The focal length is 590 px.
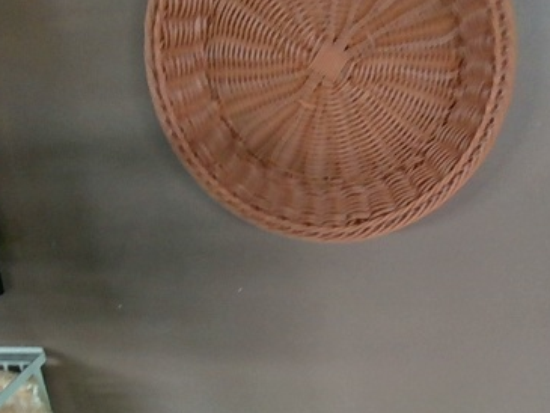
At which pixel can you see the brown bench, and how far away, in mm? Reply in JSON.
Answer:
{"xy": [309, 339], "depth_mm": 610}

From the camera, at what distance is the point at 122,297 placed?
638mm

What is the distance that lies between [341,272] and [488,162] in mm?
177

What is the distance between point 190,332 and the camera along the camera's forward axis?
0.64 meters

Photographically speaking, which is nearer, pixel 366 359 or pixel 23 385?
pixel 366 359

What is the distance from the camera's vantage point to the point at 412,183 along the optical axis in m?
0.51

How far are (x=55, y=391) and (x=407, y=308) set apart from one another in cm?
42.2

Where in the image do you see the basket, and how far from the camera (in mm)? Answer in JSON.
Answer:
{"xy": [329, 58], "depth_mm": 509}

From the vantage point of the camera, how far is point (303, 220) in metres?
0.52

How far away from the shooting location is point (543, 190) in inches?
20.23

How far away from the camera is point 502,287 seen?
0.55 m

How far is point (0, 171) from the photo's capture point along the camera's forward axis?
61.9cm

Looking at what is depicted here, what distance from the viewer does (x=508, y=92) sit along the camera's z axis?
44.2cm

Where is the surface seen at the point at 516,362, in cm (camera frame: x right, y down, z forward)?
(25.0, 16.1, 57.0)

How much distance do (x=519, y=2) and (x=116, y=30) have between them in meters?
0.35

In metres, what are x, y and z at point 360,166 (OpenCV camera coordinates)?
(0.079, -0.036, 0.531)

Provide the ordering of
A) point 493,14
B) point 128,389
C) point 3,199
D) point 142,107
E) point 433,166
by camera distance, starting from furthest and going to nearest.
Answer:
point 128,389, point 3,199, point 142,107, point 433,166, point 493,14

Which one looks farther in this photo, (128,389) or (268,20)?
(128,389)

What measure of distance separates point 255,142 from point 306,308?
0.18 metres
